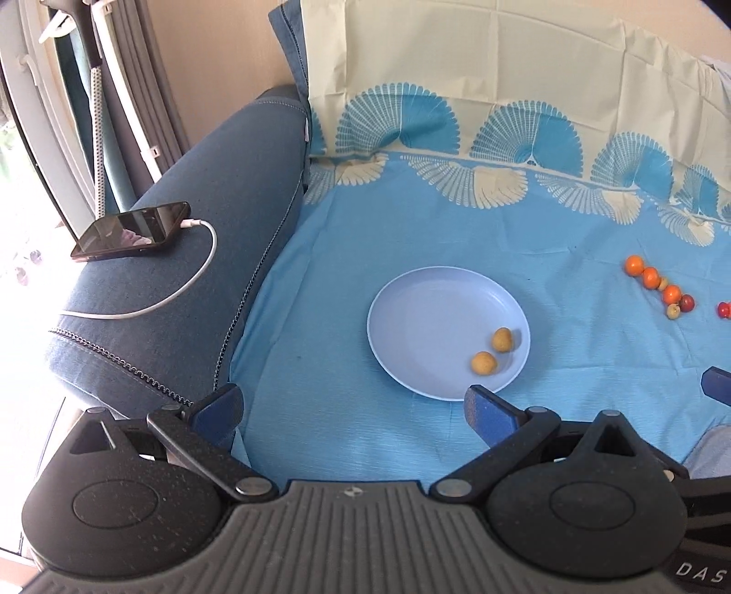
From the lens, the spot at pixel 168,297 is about 26 cm away.
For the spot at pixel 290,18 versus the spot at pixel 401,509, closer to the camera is the spot at pixel 401,509.
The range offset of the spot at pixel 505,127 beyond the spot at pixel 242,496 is 52 cm.
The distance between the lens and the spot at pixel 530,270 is 45 cm.
